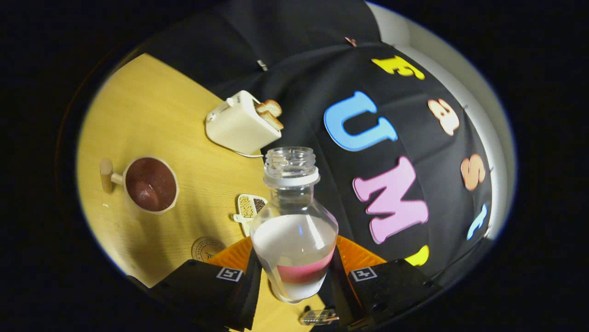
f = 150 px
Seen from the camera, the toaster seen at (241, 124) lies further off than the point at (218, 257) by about 27.2 cm.
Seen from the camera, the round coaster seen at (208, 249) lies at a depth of 20.0 cm.
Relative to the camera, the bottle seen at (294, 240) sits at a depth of 8.4 cm.
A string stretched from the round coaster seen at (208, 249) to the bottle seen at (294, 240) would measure 22.5 cm.
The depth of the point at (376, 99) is 60.5 cm.
